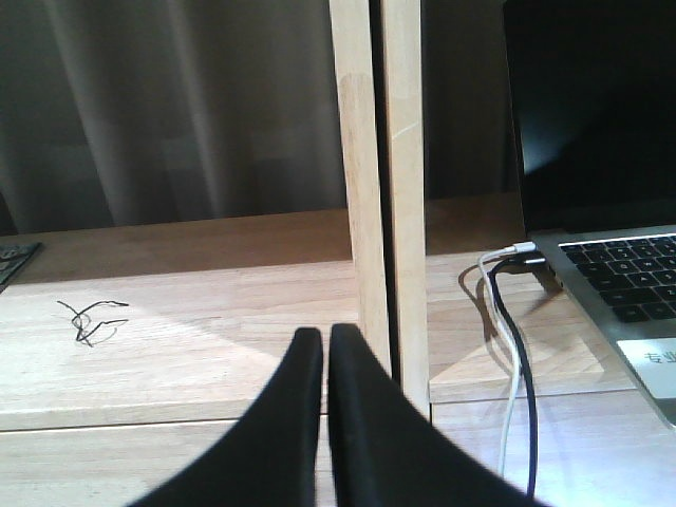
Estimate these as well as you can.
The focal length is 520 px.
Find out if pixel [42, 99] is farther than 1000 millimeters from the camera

No.

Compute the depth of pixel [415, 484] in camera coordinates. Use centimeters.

Roughly 6.2 centimeters.

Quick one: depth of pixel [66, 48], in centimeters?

Roughly 61.5 centimeters.

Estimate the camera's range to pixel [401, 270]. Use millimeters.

Roughly 306 millimeters.

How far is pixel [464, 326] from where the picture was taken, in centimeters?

Roughly 39.0 centimeters.

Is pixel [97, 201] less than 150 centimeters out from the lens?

Yes.

